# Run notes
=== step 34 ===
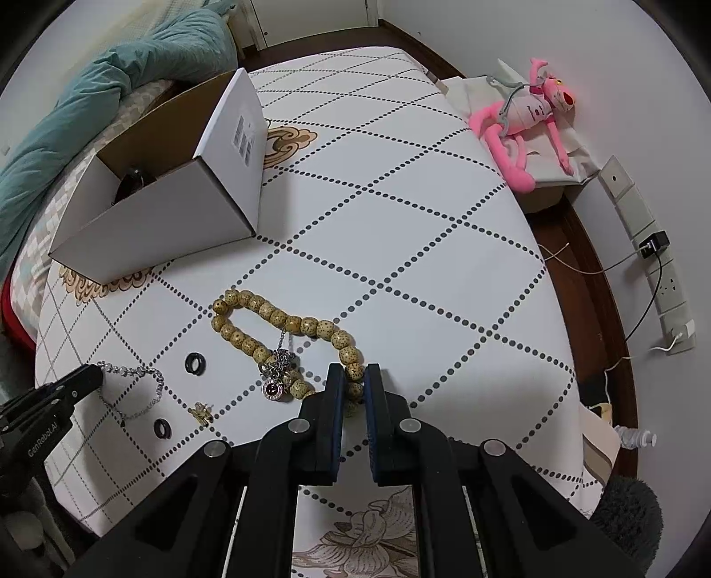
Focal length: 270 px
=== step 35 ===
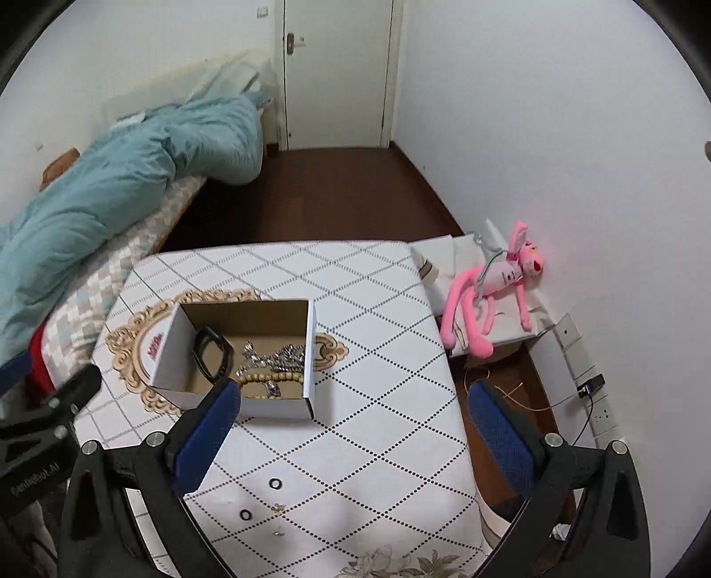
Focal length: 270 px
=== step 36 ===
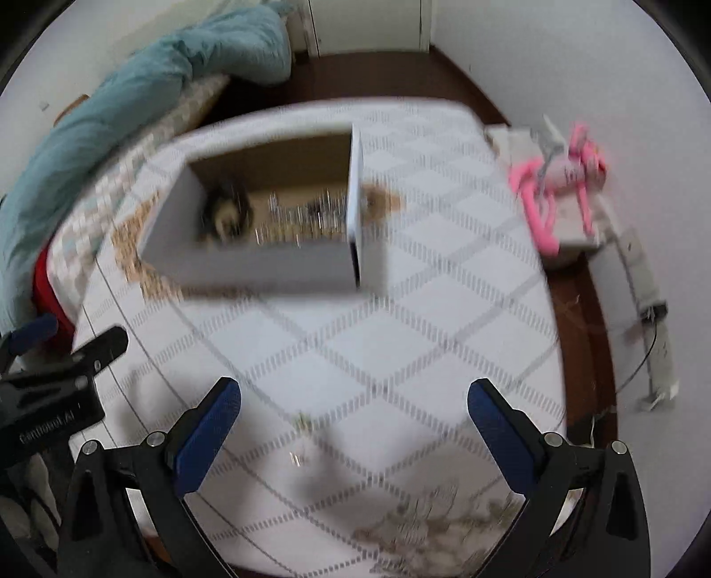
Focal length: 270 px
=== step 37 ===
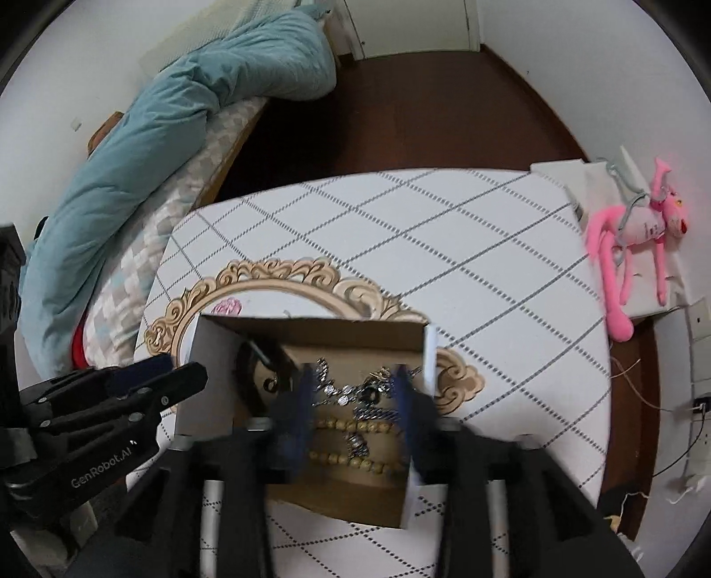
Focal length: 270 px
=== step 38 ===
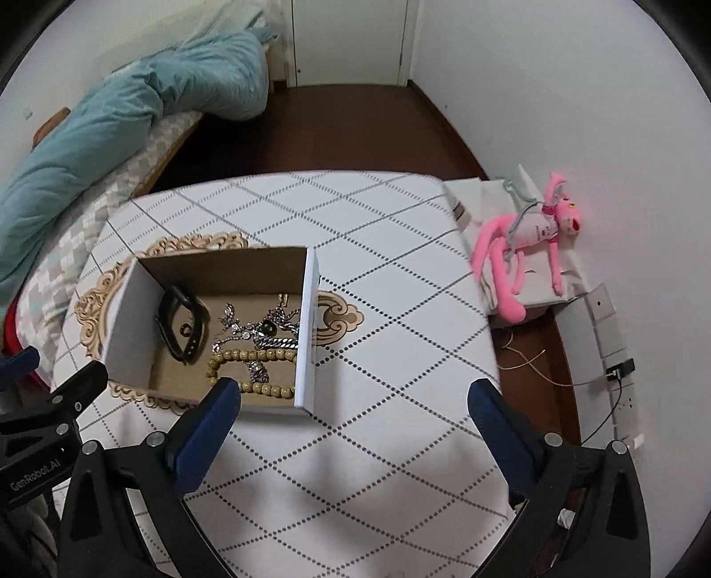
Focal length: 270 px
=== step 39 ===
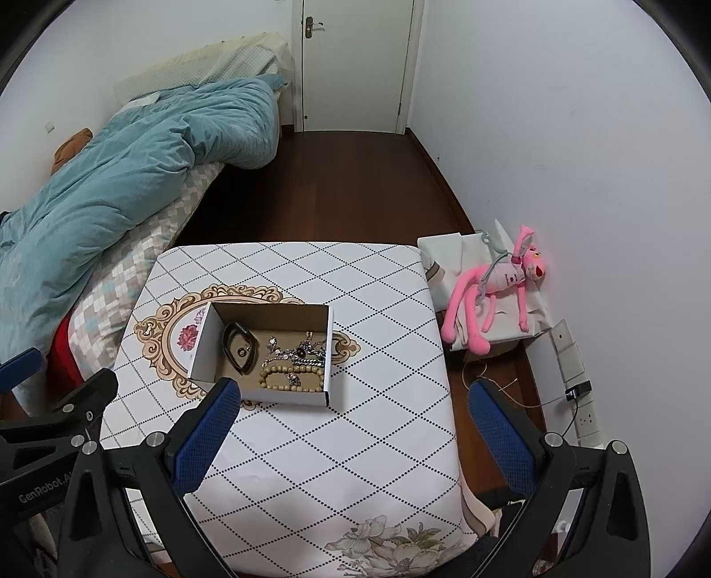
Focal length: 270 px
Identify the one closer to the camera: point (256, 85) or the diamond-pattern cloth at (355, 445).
diamond-pattern cloth at (355, 445)
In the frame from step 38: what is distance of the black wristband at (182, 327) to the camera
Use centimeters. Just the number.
23.7
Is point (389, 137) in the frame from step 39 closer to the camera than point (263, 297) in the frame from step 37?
nope
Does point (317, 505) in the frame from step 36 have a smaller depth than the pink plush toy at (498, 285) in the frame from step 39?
yep
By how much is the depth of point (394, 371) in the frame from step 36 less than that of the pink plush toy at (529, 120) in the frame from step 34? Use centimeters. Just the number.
24.6
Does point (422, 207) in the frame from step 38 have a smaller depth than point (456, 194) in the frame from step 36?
nope
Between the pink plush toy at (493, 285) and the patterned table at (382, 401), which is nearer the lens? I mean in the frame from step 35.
patterned table
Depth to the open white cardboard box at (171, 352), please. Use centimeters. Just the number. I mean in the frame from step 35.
26.8
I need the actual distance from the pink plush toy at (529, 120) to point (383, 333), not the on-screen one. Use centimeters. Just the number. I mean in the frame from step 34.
66.8
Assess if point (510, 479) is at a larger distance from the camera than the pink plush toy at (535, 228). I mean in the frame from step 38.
nope
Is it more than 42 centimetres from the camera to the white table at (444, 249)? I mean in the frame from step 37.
nope
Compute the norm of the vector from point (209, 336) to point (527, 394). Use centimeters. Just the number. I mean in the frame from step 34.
17.8
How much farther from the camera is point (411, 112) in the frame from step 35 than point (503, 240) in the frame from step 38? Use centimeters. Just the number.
89.7
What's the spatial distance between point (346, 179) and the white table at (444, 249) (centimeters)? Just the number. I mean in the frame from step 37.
14.7
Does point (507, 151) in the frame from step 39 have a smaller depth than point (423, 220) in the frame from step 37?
nope
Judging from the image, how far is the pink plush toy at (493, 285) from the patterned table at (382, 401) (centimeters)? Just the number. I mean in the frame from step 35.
58.8
